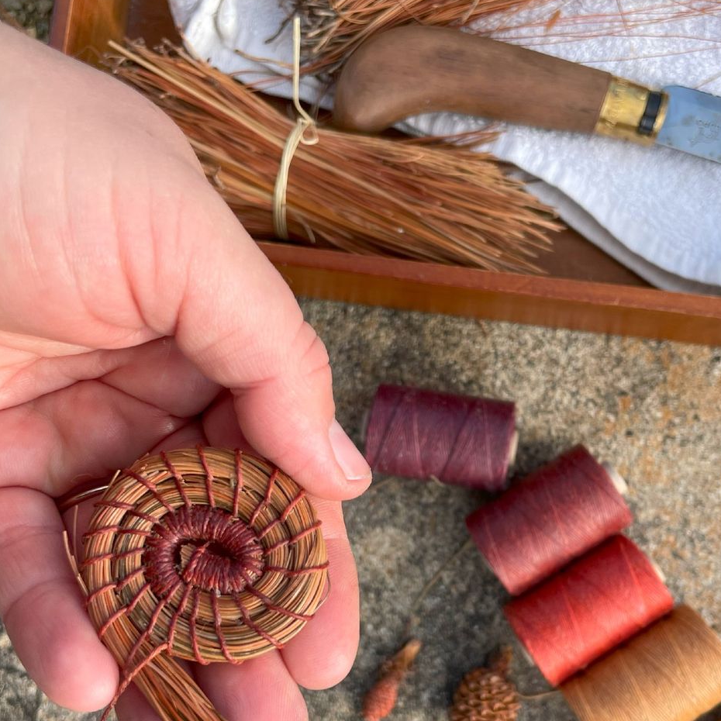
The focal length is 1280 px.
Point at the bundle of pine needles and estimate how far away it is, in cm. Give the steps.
Pixel: (344, 174)
Opposite edges: (109, 63), (541, 248)
Span in the image = √((541 − 109)² + (248 − 63)²) = 470 px
Real span ≈ 17.0 cm
Depth = focal length × real span ÷ span in the image = 1280 × 17.0 ÷ 470 = 46.3 cm
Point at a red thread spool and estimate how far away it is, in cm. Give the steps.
Pixel: (588, 608)
Opposite edges: (525, 647), (654, 567)
Span in the image = √((654 − 525)² + (647 − 567)²) = 152 px
Real span ≈ 5.6 cm
Depth = focal length × real span ÷ span in the image = 1280 × 5.6 ÷ 152 = 47.2 cm
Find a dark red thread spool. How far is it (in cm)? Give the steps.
Pixel: (549, 519)
Opposite edges: (485, 558), (617, 477)
Span in the image = √((617 − 485)² + (558 − 477)²) = 155 px
Real span ≈ 5.8 cm
Depth = focal length × real span ÷ span in the image = 1280 × 5.8 ÷ 155 = 47.9 cm
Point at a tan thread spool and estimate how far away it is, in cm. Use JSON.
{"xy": [653, 686], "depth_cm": 47.3}
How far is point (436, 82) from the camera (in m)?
0.460
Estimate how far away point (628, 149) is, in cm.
48.6
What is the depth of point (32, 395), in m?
0.421
